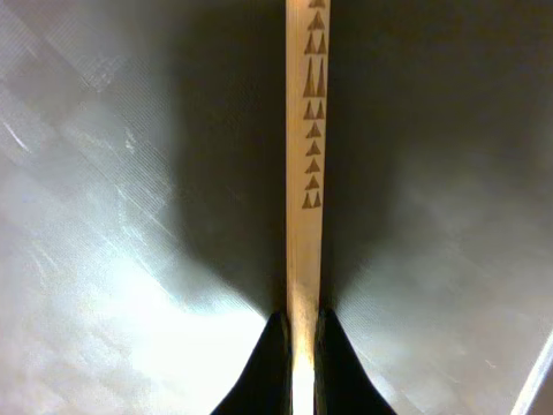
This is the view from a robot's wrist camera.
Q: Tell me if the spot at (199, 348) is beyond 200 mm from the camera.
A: No
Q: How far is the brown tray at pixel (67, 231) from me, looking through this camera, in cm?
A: About 9.1 cm from the camera.
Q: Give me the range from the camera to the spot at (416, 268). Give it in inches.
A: 3.7 in or so.
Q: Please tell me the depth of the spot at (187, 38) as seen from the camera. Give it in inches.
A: It's roughly 2.9 in from the lens.
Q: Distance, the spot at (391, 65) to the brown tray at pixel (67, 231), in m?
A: It comes to 0.083 m.
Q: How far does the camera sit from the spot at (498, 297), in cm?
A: The depth is 9.7 cm.
